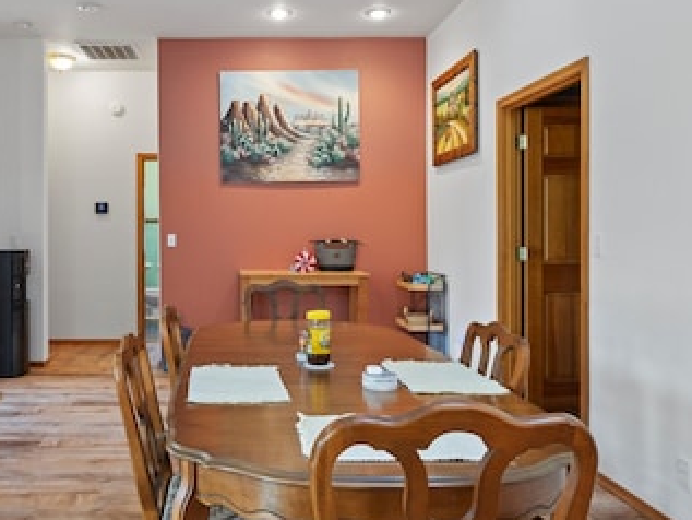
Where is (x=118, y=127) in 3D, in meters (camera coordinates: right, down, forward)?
(-2.41, -1.40, 6.78)

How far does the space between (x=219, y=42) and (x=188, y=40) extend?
0.26 meters

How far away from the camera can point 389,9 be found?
5005 millimetres

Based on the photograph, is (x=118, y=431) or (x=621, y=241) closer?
(x=621, y=241)

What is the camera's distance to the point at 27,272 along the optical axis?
204 inches

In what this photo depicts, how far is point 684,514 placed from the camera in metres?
2.71

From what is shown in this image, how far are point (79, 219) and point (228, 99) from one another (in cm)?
242

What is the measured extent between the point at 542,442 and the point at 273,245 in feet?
15.3

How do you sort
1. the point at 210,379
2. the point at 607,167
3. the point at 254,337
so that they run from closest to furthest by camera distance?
the point at 210,379, the point at 254,337, the point at 607,167

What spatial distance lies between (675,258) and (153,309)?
5491 mm

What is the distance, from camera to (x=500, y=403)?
1778 millimetres

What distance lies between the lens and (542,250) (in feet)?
14.1

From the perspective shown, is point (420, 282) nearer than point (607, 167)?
No

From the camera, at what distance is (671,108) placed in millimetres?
2748

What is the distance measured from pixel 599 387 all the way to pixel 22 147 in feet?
15.1

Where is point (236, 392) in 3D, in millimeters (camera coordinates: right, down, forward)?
(-297, 352, 1773)

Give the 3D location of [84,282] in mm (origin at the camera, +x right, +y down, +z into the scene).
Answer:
(-2798, 246, 6794)

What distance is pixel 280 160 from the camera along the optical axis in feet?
18.3

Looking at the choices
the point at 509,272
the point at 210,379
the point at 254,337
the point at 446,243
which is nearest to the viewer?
the point at 210,379

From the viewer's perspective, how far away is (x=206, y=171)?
5498mm

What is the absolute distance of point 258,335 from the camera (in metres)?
2.76

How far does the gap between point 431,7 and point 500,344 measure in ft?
11.6

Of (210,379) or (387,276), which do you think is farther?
(387,276)
